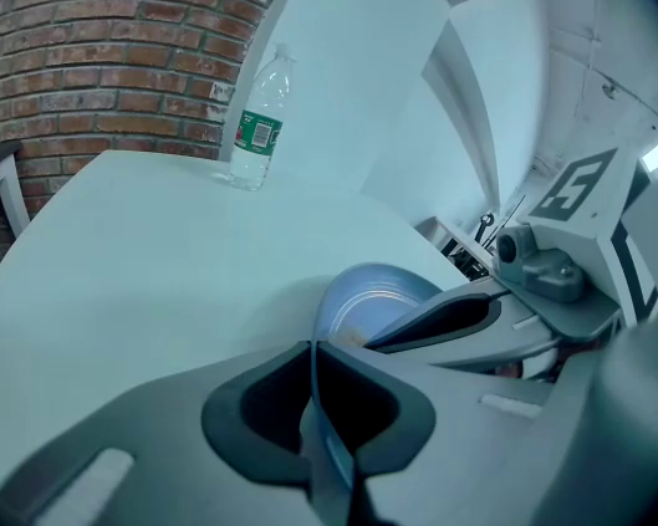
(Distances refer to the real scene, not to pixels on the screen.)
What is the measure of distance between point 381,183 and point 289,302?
959mm

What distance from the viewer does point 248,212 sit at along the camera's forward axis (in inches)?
9.14

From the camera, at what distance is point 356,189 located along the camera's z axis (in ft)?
1.954

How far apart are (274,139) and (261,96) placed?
6.7 cm

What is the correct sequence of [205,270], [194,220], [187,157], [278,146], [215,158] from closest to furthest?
[205,270] → [194,220] → [187,157] → [278,146] → [215,158]

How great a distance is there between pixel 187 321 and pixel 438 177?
1.533 m

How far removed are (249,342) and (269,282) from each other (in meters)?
0.060

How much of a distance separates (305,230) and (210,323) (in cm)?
18.2

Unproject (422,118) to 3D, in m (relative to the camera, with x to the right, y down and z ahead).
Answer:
(0.478, -0.704, 0.742)

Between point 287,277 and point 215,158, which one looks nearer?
point 287,277

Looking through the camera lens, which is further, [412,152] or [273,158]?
[412,152]

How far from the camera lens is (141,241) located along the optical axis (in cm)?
12.0

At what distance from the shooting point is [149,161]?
0.685 feet

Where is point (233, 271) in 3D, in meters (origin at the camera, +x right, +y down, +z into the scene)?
(-0.085, 0.008, 0.154)

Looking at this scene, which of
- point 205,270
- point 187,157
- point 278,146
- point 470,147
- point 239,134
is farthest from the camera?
point 470,147

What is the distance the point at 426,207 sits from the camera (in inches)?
54.34

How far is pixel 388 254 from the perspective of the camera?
337mm

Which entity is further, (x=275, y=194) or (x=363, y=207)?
(x=363, y=207)

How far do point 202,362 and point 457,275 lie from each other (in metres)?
0.548

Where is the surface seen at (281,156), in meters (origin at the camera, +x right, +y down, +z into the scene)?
(-0.108, -0.253, 0.394)

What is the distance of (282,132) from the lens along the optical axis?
35.5 centimetres

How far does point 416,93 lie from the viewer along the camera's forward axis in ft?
2.027

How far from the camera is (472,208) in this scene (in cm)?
204.6
